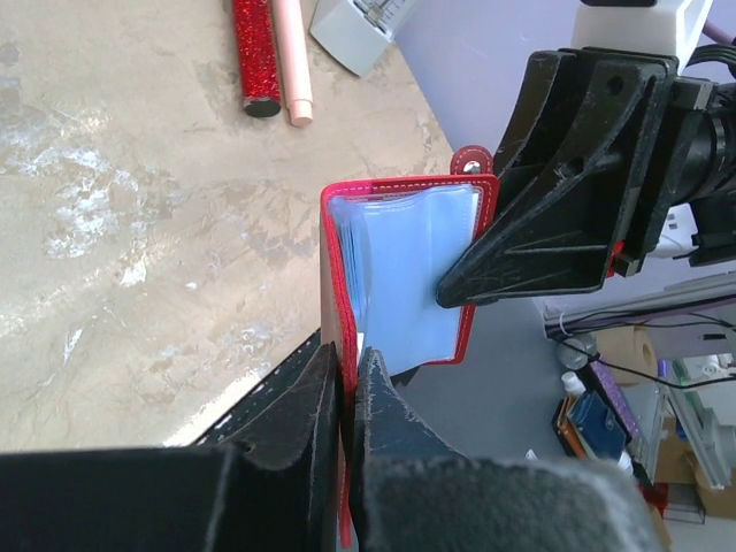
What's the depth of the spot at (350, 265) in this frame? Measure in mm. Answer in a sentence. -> I'd say 167 mm.
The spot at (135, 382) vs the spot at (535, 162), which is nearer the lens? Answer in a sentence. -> Pretty sure it's the spot at (535, 162).
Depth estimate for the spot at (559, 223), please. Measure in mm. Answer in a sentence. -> It's about 201 mm away.
